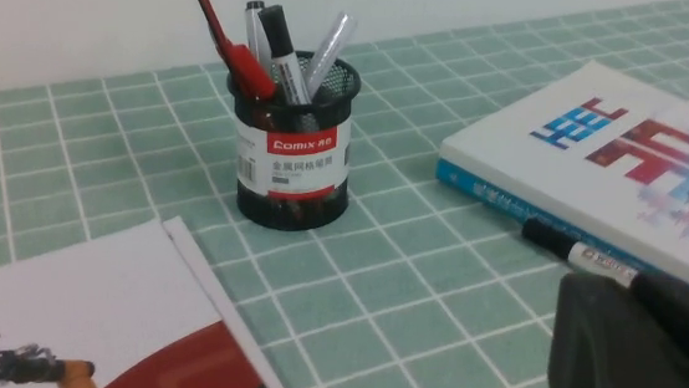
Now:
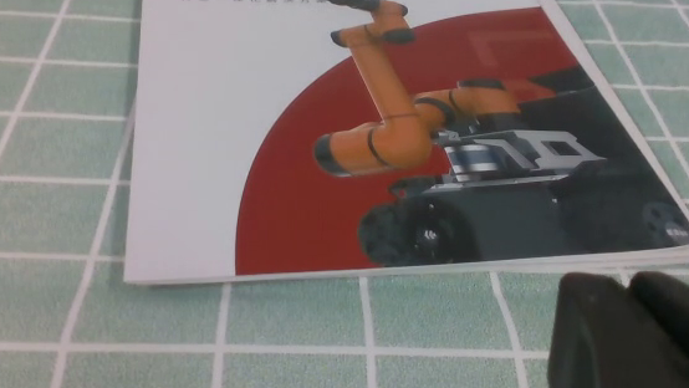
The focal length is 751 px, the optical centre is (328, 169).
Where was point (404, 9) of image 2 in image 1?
[91, 366]
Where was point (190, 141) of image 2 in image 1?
out of view
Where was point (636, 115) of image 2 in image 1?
out of view
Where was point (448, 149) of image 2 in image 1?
out of view
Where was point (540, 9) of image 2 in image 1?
[221, 322]
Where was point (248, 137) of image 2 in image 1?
out of view
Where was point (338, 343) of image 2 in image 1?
out of view
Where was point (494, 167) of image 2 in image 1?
out of view
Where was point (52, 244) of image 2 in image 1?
out of view
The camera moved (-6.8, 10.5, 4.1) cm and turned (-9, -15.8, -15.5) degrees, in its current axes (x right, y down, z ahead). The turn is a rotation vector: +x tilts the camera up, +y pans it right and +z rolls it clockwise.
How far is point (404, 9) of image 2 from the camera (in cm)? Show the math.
Match in image 1: (91, 366)
Lens distortion: small
With the camera's turn undone = (91, 366) rotated by (9, 15.8, 15.5) degrees = (281, 200)
Disparity in y = 200 - 9 = 191 px
Pixels from centre = 200 - 169 = 31 px
Depth = (focal length * move down - pixels from centre * move ahead) / disparity = (751 * 10.5 - 31 * 4.1) / 191 = (7885.5 - 127.1) / 191 = 7758.4 / 191 = 40.6 cm
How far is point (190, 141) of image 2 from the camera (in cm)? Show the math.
Match in image 1: out of view, so can't triangulate
Depth by eye ~ 32.0 cm
